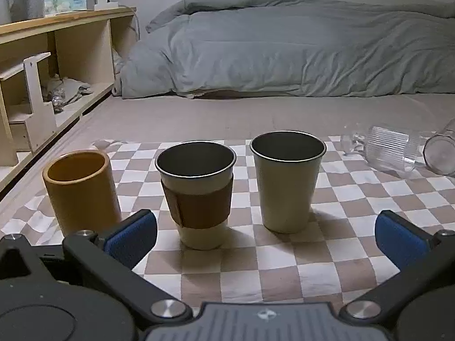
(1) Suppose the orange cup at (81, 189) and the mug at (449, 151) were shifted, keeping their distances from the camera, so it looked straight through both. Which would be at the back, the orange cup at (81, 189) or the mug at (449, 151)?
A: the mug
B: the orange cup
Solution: A
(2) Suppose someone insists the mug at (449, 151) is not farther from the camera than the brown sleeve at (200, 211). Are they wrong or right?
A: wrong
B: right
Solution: A
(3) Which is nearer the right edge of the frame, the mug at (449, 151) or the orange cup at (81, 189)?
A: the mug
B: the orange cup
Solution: A
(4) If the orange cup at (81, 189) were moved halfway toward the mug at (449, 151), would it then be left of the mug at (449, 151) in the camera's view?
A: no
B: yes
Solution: B
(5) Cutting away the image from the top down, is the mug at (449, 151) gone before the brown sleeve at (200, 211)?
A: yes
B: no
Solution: A
